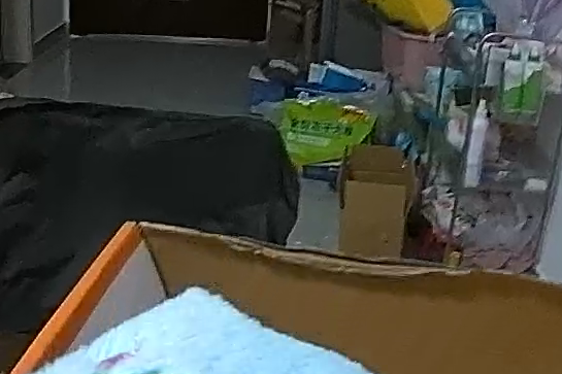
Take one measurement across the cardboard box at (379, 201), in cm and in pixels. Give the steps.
True size ≈ 17.4 cm
Edge pixels: (340, 200), (409, 203)
Size in pixels = sqrt((409 - 340)^2 + (203 - 200)^2) = 69 px
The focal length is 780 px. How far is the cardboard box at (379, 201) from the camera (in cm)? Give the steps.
Depth = focal length * true size / size in pixels = 780 * 17.4 / 69 = 196.7 cm
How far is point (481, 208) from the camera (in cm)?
187.9
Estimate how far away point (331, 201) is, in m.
2.13
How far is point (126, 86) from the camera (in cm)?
364.9
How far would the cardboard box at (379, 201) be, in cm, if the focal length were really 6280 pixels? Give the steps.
Depth = focal length * true size / size in pixels = 6280 * 17.4 / 69 = 1583.7 cm
